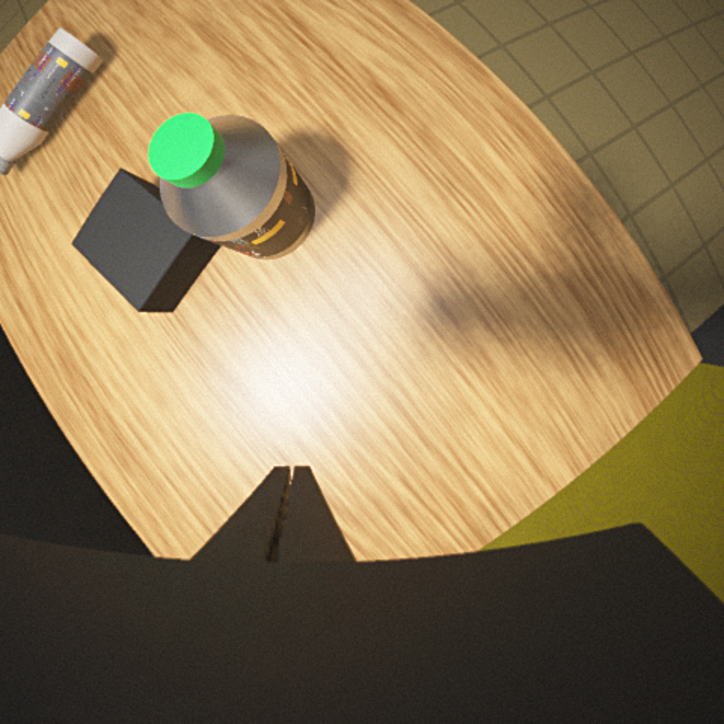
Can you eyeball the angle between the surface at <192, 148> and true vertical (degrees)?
90
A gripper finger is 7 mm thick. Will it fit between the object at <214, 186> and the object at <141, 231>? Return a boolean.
false
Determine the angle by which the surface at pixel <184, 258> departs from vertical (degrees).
1
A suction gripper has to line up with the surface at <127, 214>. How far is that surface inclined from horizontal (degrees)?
0
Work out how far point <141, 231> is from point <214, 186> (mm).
103
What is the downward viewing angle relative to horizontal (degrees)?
83
